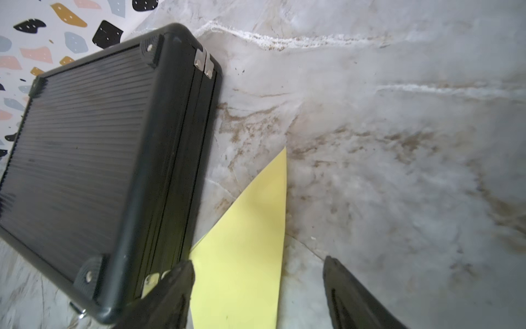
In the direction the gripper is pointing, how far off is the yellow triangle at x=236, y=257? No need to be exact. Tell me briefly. About 37 mm, forward only.
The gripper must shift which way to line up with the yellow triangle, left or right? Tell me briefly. Left for the yellow triangle.
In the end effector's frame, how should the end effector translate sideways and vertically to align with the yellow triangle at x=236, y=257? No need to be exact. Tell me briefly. Go 19 mm to the left and 39 mm down.
